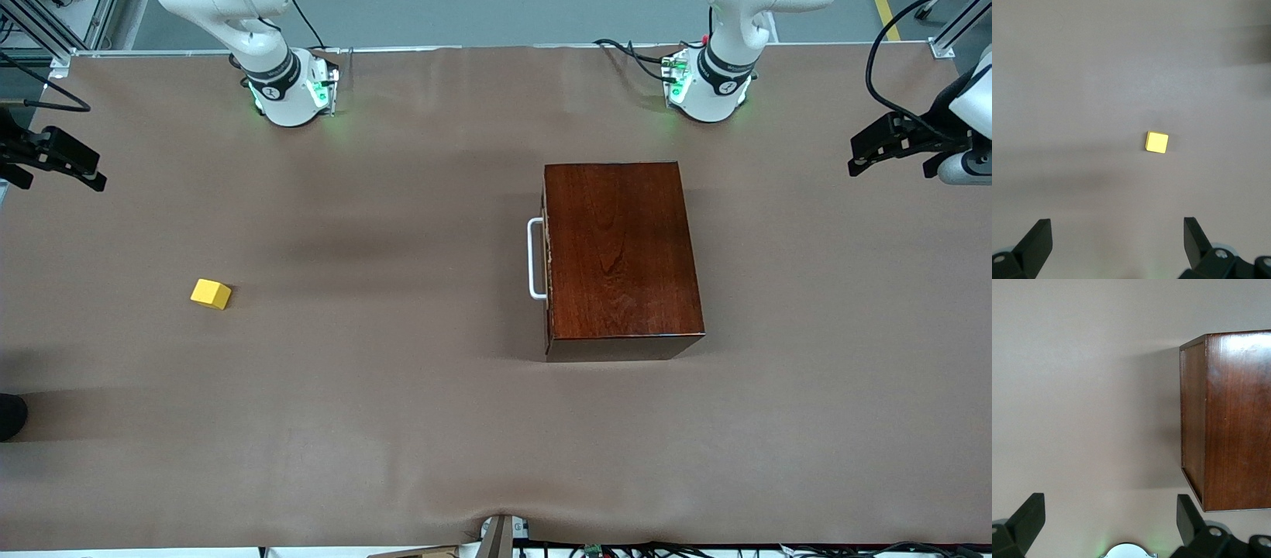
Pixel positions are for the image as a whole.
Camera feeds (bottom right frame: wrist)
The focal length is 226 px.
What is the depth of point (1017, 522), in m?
0.114
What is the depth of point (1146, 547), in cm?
72.4
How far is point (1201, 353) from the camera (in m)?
0.417
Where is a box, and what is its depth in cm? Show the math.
Position in the image: (1251, 418)
Endpoints: (1243, 332), (1246, 508)
Size in the image = √((1246 - 1243)² + (508 - 332)²) = 176 px
True size ≈ 33.8 cm
Distance = focal length × true size / size in the image = 226 × 33.8 / 176 = 43.4 cm
